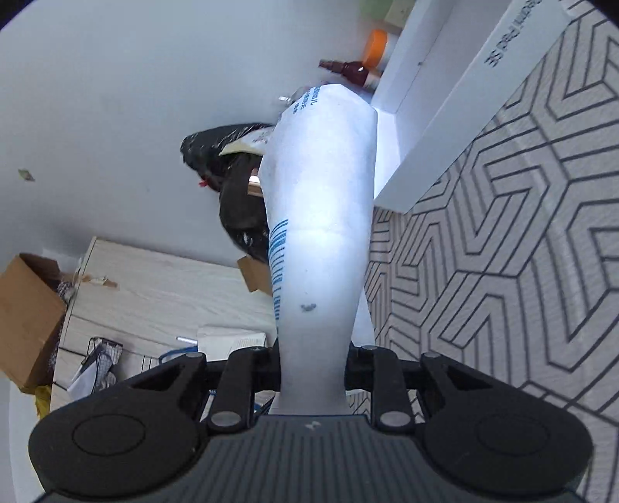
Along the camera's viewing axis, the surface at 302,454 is five centimetres out.
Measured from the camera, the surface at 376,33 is thirty-three centimetres away.
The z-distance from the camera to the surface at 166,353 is ninety-nine centimetres.
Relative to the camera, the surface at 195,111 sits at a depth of fifty-three centimetres.
